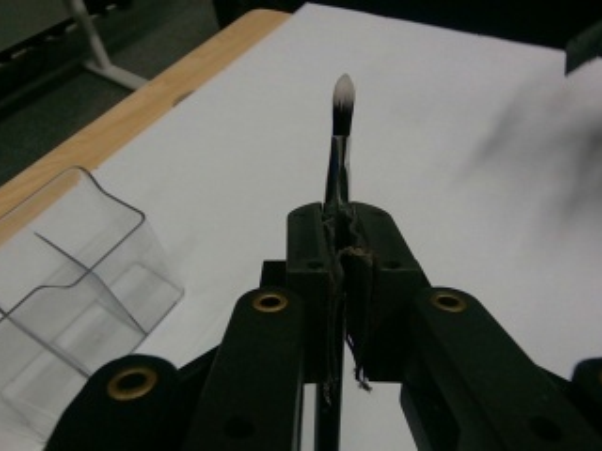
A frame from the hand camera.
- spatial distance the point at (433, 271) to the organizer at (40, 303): 25.2 cm.
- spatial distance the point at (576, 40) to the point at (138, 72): 176.9 cm.
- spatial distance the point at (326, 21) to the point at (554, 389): 59.4 cm.
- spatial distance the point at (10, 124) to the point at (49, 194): 168.1 cm.
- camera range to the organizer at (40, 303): 19.9 cm.
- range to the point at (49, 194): 24.3 cm.
